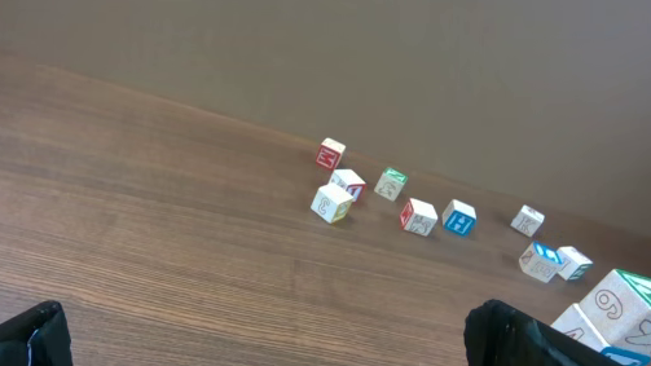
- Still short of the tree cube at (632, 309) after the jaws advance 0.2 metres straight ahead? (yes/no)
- no
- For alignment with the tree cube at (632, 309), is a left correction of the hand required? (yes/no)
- no
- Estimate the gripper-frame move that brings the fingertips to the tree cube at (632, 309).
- right by 0.191 metres, then down by 0.091 metres, then forward by 0.098 metres
